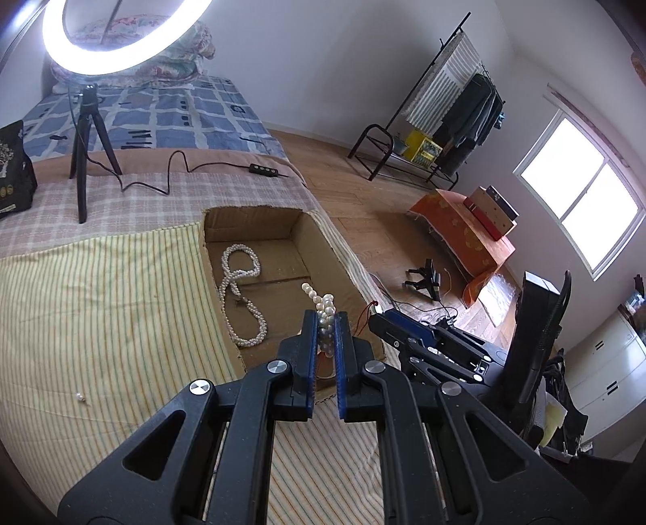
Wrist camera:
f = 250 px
The depth of the spot at (433, 371) is 140 millimeters.
The Euclidean distance from the spot at (513, 383) to the spot at (465, 121) measures 2229 millimeters.
By my estimate, the spot at (187, 281) is 275 millimeters from the camera.
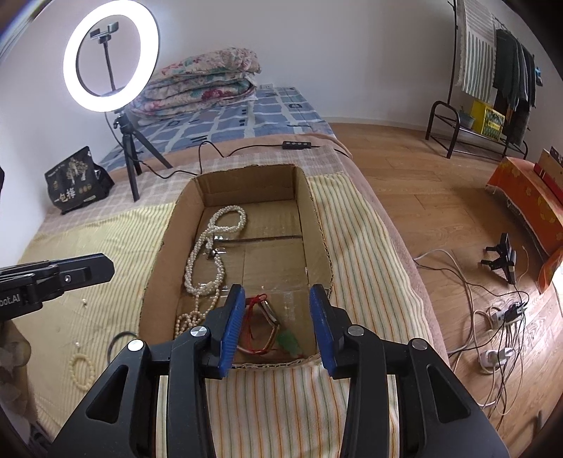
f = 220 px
The depth of the spot at (395, 192) is 861 millimeters.
The Euclidean distance from the spot at (305, 387) to the spot at (232, 187) measures 281 millimeters.
By my estimate, the spot at (223, 310) is 91 millimeters from the camera.
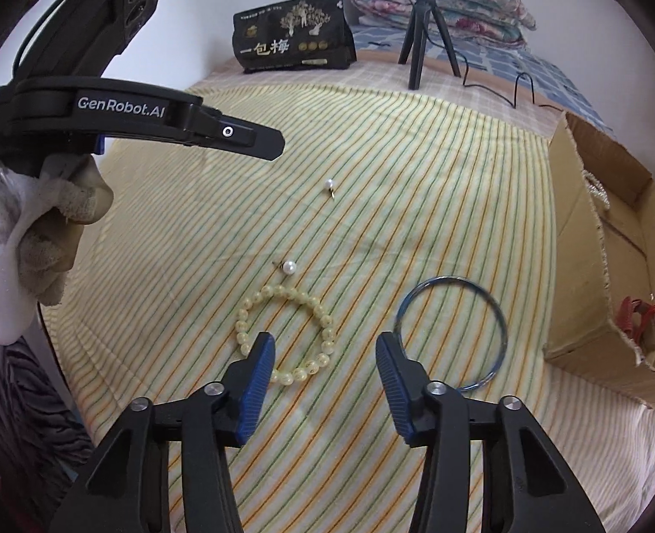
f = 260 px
The depth of the spot at (495, 366) is 116 millimeters.
The Euclidean distance from the spot at (480, 309) to the spot at (478, 405) measures 79 millimeters.
By my estimate, the spot at (432, 290) is 145 millimeters from the camera.
